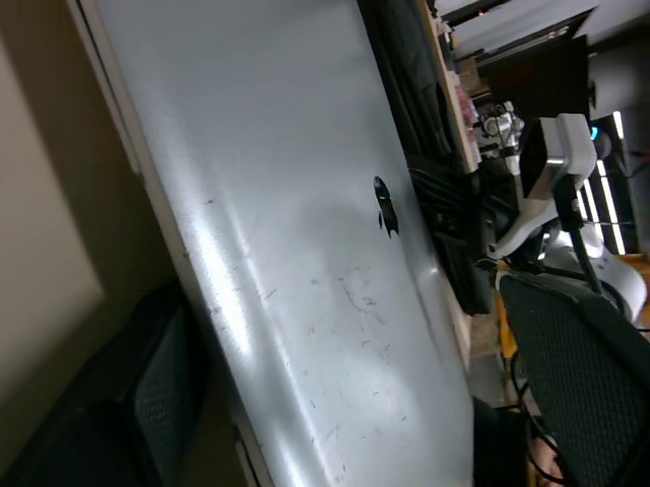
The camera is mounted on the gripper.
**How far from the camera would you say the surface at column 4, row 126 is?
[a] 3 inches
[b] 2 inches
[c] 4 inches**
a

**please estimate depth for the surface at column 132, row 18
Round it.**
3 inches.

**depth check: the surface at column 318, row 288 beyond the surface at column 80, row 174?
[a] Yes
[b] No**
a

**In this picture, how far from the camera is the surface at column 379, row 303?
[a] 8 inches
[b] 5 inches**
b

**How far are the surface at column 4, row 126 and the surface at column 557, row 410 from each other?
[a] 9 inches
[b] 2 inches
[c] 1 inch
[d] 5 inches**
d

